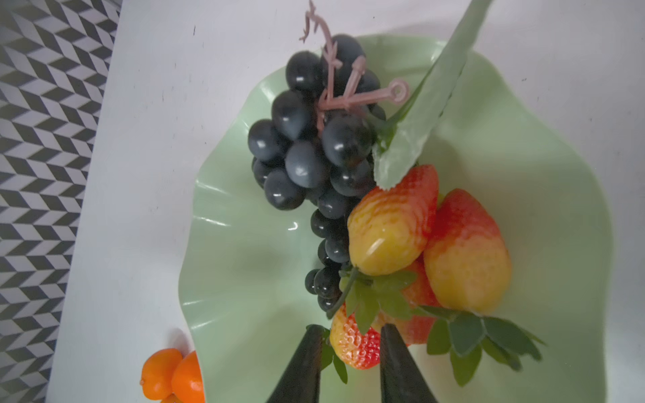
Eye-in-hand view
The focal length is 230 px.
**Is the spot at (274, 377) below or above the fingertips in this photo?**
below

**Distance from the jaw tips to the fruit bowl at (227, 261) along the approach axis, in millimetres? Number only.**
77

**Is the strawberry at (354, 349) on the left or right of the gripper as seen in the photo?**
right

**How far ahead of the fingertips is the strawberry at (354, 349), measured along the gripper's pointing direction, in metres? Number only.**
0.018

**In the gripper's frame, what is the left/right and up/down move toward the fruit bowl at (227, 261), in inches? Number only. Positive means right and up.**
[-3.3, -1.1]

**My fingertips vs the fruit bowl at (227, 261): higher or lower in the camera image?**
lower

